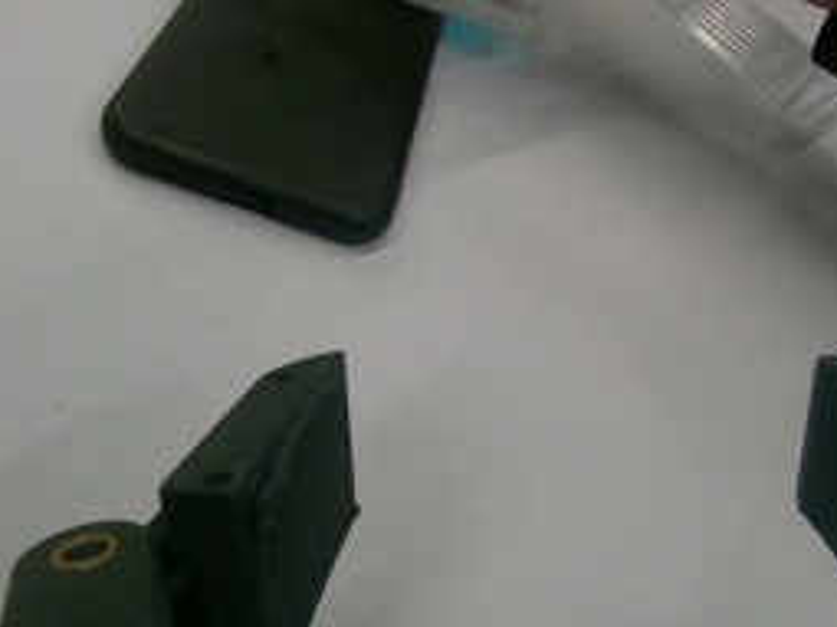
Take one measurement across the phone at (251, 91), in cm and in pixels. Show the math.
Real size ≈ 7.7 cm
Opposite edges: (140, 63), (411, 132)
Size in pixels = √((411 − 140)² + (132 − 63)²) = 280 px
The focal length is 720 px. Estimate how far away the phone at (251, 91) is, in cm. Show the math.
Depth = focal length × real size ÷ size in pixels = 720 × 7.7 ÷ 280 = 19.8 cm
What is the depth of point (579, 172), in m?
0.265
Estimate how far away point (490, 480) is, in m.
0.179
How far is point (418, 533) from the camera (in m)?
0.164
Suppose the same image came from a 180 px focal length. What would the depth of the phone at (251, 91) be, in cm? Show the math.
Depth = focal length × real size ÷ size in pixels = 180 × 7.7 ÷ 280 = 5.0 cm
